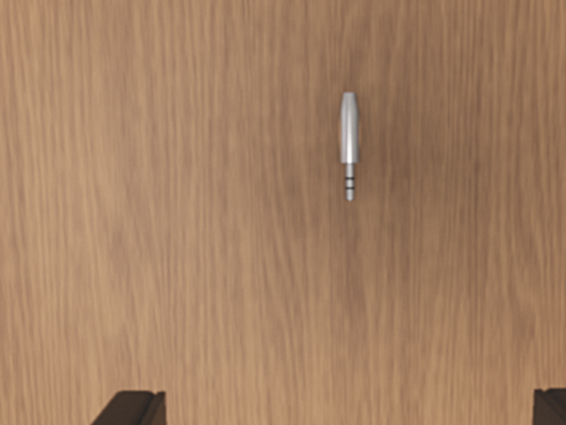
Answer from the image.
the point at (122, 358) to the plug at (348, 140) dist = 12 cm.
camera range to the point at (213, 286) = 22 cm.
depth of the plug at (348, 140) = 21 cm.
